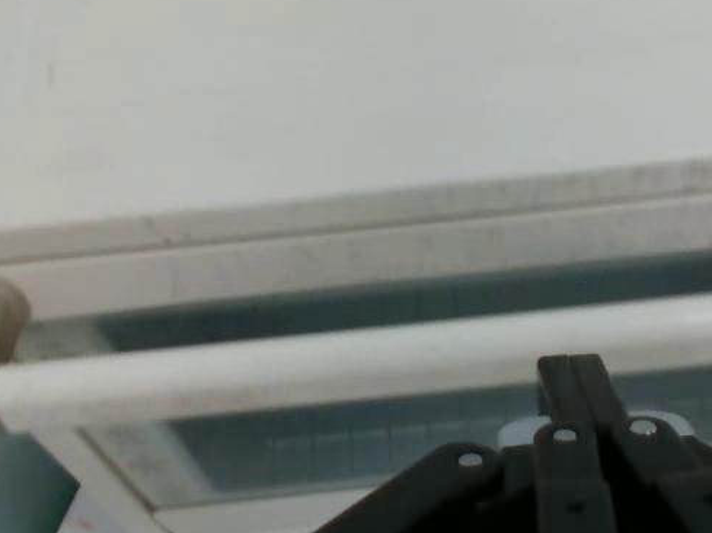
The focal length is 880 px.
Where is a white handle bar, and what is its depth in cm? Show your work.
Position in the image: (406, 350)
Opposite edges: (442, 322), (449, 391)
Apparent size = sqrt((449 - 442)^2 + (391 - 322)^2) = 69 px
Physical size: about 2.1 cm
Distance = focal length * physical size / apparent size = 880 * 2.1 / 69 = 26.8 cm
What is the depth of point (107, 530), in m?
0.52
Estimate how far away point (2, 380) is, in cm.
25.1
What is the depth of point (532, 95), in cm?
27.6
